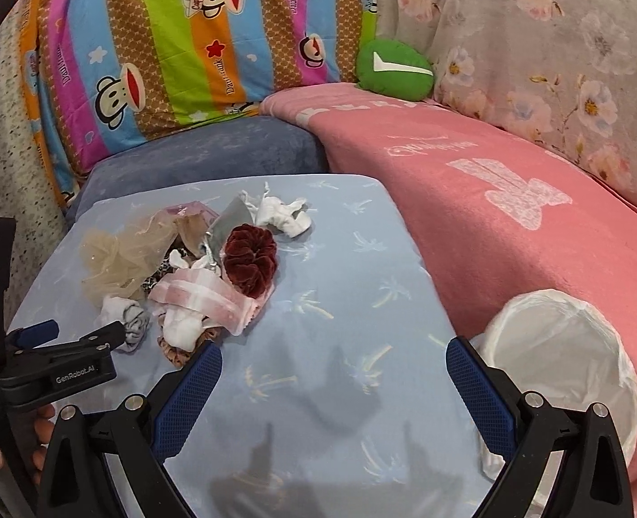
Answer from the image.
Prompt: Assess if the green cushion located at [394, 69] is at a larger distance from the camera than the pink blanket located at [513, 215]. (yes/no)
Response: yes

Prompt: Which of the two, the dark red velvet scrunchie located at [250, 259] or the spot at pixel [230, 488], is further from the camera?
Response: dark red velvet scrunchie located at [250, 259]

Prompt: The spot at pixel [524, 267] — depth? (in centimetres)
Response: 29.8

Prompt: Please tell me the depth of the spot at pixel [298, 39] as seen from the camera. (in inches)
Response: 31.9

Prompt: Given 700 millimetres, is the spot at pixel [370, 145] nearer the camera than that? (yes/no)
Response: yes

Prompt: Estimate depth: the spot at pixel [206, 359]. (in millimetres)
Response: 97

